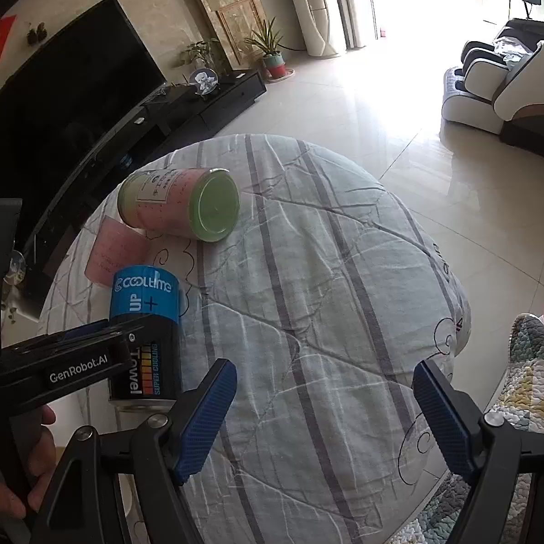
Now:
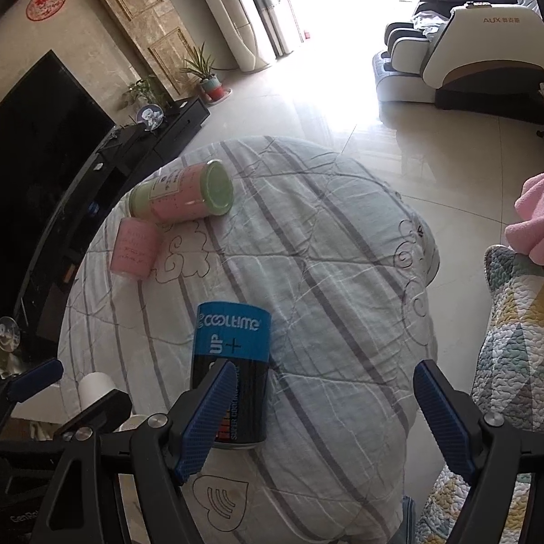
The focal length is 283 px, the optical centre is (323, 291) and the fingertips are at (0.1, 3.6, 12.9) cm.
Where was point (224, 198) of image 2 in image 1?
[222, 221]
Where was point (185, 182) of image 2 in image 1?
[175, 193]
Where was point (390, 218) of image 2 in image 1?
[428, 313]
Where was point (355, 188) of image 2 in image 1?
[393, 255]
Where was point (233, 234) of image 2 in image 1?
[223, 273]
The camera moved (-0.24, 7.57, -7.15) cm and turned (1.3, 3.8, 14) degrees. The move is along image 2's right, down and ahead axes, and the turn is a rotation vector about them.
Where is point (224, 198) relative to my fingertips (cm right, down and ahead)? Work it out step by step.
Match in image 1: (222, 221)
Lens distortion: too large to triangulate
Estimated depth ≈ 30.4 cm
Right of the camera ≈ -11.5 cm
Down from the camera ≈ -10.8 cm
Offset = (right, down, depth) - fingertips = (-11.5, -10.8, 30.4) - (0.1, 3.6, 12.9) = (-11.6, -14.4, 17.5) cm
Between the fingers? no
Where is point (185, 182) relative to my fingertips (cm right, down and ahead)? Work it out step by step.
Match in image 1: (175, 193)
Lens distortion: too large to triangulate
Estimated depth ≈ 26.6 cm
Right of the camera ≈ -15.0 cm
Down from the camera ≈ -11.8 cm
Offset = (right, down, depth) - fingertips = (-15.0, -11.8, 26.6) - (0.1, 3.6, 12.9) = (-15.1, -15.4, 13.7) cm
Between the fingers? no
